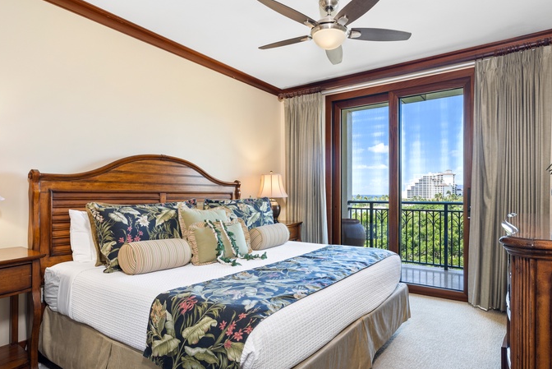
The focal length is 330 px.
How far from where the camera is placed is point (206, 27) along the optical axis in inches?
126

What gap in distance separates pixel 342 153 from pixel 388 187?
0.83m

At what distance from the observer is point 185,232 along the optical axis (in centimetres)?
253

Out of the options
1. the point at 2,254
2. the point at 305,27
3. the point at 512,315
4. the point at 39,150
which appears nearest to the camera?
the point at 512,315

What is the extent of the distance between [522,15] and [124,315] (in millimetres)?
3740

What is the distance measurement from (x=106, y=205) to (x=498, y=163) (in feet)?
11.7

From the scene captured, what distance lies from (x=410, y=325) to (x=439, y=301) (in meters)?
0.86

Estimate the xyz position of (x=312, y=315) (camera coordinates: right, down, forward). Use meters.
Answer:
(0.18, 0.64, 1.58)

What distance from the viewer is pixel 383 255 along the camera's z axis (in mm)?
2608

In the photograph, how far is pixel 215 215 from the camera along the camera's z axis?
8.88 feet

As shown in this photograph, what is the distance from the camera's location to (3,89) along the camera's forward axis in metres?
2.51

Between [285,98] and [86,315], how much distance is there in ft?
12.3

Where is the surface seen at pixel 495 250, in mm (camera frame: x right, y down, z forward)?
(2213, 662, 3125)

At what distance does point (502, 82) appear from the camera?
3198 mm

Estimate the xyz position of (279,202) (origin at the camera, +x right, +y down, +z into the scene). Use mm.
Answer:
(70, 277, 4872)

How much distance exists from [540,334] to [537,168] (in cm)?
274

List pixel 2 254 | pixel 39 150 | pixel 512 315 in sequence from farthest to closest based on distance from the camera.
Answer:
pixel 39 150
pixel 2 254
pixel 512 315

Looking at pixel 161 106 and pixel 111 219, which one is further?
pixel 161 106

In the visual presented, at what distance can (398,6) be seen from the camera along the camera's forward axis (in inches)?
107

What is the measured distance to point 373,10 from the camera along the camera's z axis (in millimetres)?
2806

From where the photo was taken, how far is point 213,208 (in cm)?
305

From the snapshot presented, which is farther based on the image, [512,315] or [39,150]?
[39,150]
